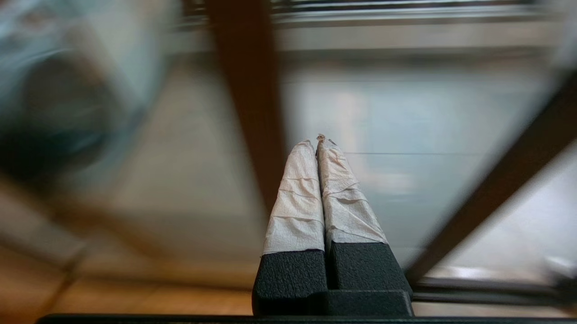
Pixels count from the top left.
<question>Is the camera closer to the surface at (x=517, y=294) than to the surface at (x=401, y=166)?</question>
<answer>yes</answer>
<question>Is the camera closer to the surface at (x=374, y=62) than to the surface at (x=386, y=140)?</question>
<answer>no</answer>
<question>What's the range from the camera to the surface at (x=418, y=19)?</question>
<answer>about 175 cm</answer>
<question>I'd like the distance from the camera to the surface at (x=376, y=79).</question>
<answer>about 188 cm</answer>
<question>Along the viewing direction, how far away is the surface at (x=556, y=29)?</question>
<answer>about 165 cm</answer>
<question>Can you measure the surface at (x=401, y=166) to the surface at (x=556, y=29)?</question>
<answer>about 124 cm</answer>
